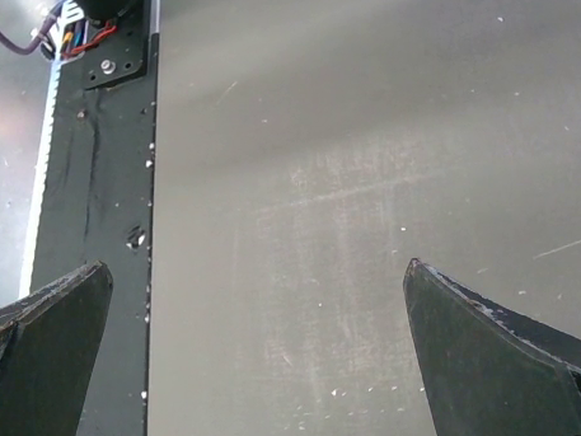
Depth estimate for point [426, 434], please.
~28.2 centimetres
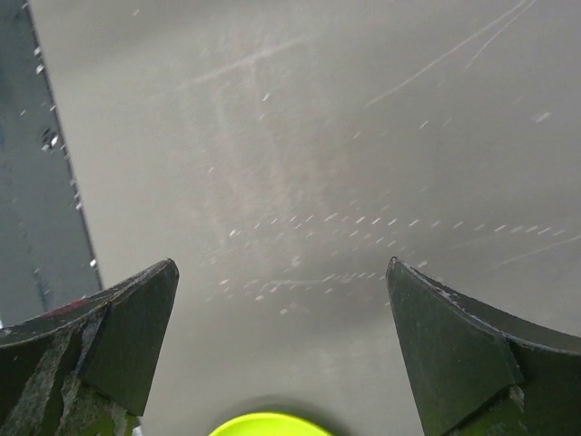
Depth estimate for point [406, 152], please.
~26.1 centimetres
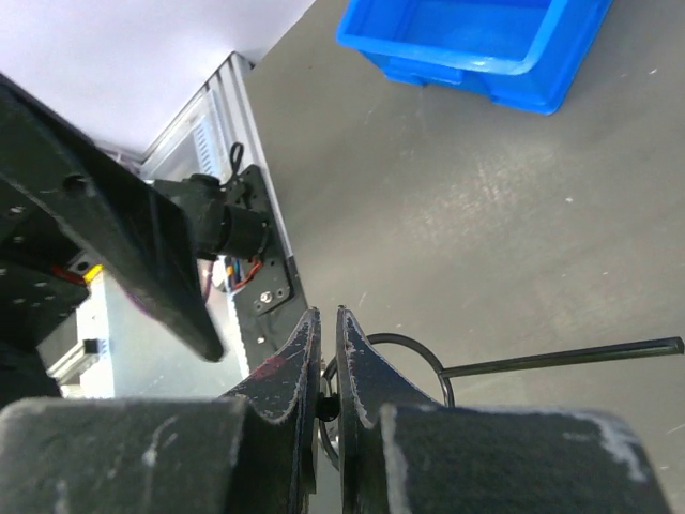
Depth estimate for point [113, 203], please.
~14.8 centimetres
